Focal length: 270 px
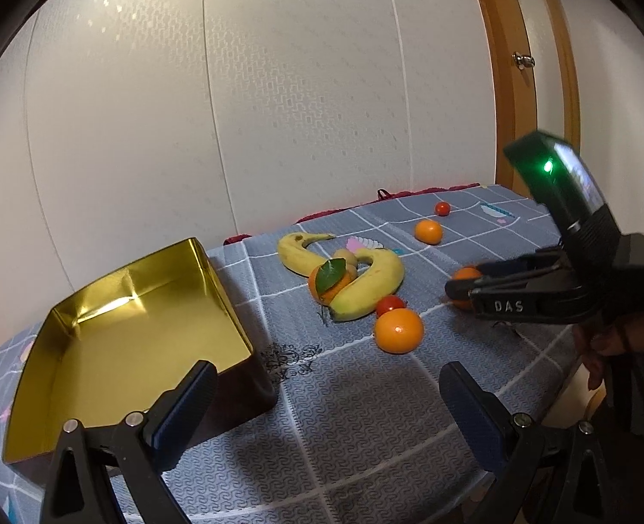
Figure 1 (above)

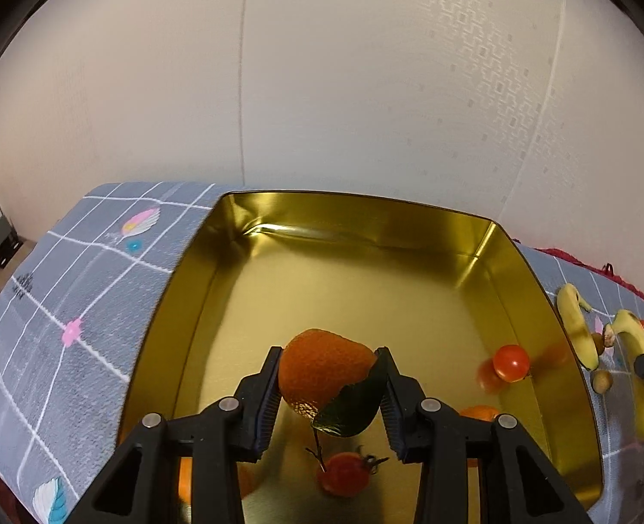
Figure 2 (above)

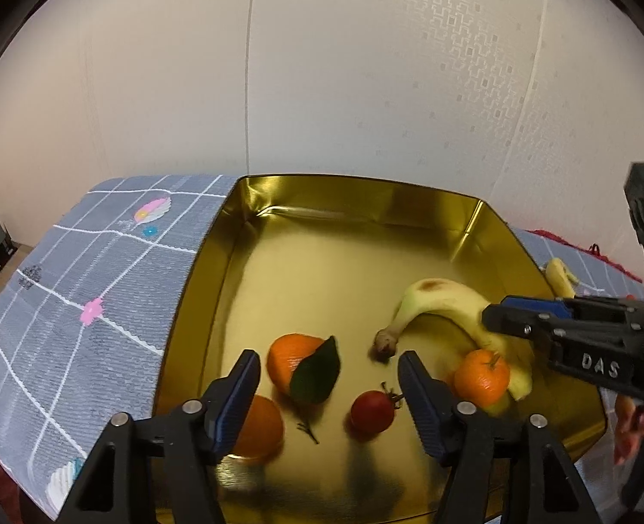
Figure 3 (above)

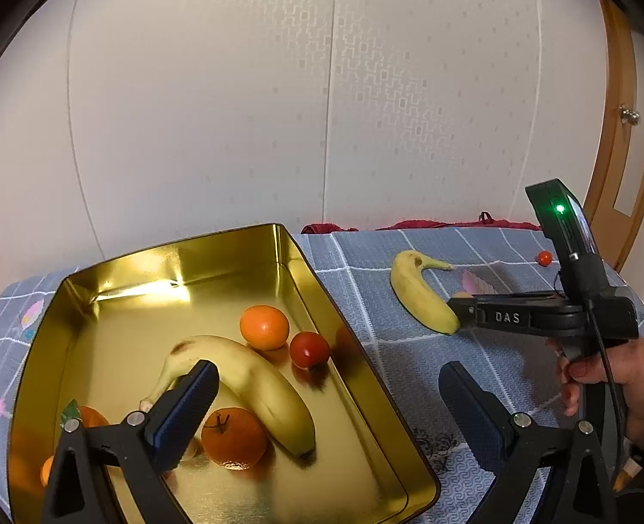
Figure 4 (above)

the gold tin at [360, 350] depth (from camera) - 0.144 m
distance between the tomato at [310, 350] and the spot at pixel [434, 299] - 0.123 m
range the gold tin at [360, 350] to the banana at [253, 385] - 0.068 m
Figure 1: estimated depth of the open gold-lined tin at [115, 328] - 0.258 m
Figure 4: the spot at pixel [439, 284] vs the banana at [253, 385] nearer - The banana at [253, 385]
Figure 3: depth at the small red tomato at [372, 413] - 0.121 m
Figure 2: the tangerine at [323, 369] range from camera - 0.087 m
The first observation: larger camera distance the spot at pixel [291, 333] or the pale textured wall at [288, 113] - The pale textured wall at [288, 113]
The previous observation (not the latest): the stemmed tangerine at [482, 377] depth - 0.126 m
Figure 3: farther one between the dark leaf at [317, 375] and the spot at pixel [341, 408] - The spot at pixel [341, 408]
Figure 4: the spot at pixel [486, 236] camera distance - 0.381 m
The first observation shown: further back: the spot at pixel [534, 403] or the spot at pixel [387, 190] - The spot at pixel [387, 190]
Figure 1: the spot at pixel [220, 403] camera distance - 0.136 m
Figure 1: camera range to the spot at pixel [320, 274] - 0.243 m
